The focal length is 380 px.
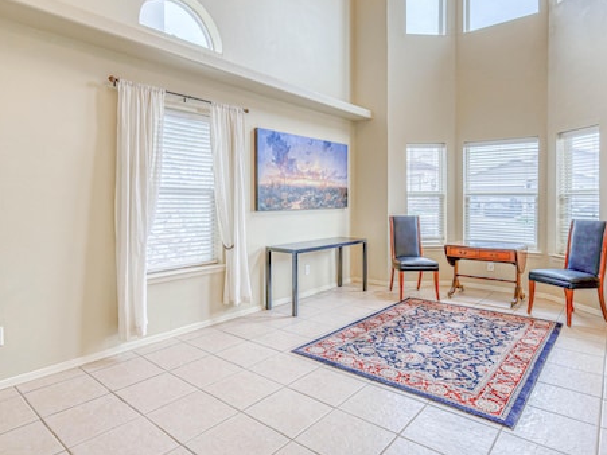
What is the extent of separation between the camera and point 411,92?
5647 millimetres

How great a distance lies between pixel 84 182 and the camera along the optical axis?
294 centimetres

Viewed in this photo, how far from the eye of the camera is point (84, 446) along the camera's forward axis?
2040 mm

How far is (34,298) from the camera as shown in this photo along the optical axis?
2.74 metres

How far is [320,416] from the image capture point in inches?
92.9

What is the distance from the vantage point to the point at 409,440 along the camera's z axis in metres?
2.15

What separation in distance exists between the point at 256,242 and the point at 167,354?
5.25 ft

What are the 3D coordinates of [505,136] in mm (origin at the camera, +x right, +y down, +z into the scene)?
(2797, -1279, 5392)

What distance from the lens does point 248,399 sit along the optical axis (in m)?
2.54

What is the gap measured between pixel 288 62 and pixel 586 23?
3.46 m

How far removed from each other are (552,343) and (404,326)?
126 centimetres

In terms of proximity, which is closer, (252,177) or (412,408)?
(412,408)

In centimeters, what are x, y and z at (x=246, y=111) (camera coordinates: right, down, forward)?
(-63, -128, 411)

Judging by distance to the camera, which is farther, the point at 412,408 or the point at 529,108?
the point at 529,108

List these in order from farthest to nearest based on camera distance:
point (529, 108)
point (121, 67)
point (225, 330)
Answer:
1. point (529, 108)
2. point (225, 330)
3. point (121, 67)

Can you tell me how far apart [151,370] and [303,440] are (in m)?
1.41

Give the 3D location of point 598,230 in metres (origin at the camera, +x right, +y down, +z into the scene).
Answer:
(3.09, 0.02, 4.18)

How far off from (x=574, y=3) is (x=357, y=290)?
444 cm

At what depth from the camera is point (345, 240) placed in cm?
528

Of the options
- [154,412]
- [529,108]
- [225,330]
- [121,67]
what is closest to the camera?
[154,412]

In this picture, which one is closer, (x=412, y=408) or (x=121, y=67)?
(x=412, y=408)

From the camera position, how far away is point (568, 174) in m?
4.90

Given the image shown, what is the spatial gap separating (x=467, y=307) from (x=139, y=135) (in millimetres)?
4041
